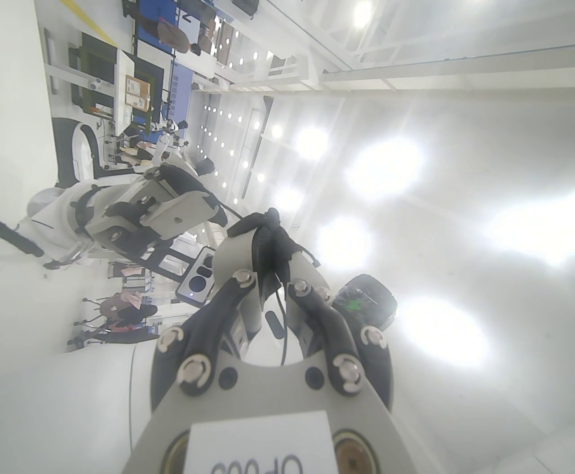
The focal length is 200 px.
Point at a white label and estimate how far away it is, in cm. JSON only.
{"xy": [258, 442], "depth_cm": 4.9}
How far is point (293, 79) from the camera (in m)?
3.28
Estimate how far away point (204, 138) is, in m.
6.78
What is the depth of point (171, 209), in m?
0.17
